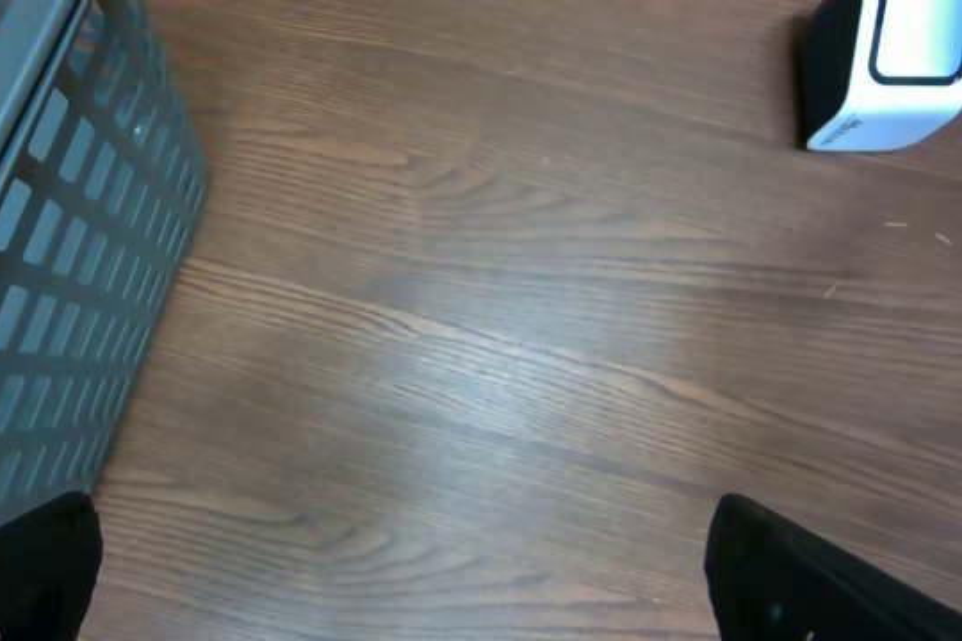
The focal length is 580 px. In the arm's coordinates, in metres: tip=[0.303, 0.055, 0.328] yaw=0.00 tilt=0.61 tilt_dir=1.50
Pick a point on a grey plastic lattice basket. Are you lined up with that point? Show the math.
Grey plastic lattice basket: pixel (15, 154)
Spot straight below the gripper: (373, 438)
Error right in the image ~ -0.122 m
Error up in the image ~ 0.103 m
Image right, in the arm's axes = (cos(yaw), sin(yaw)) = (cos(0.00), sin(0.00)) = (1.000, 0.000)
Image up, in the arm's axes = (-sin(yaw), cos(yaw)) = (0.000, 1.000)
Move = error right * image right + error up * image up = -0.122 * (1.000, 0.000) + 0.103 * (0.000, 1.000) = (-0.122, 0.103) m
New position = tip + move = (0.303, 0.055) + (-0.122, 0.103) = (0.181, 0.158) m
Length of the move = sqrt((-0.122)**2 + 0.103**2) = 0.160 m
Lined up (within 0.02 m)? 0.160 >= 0.02, so no
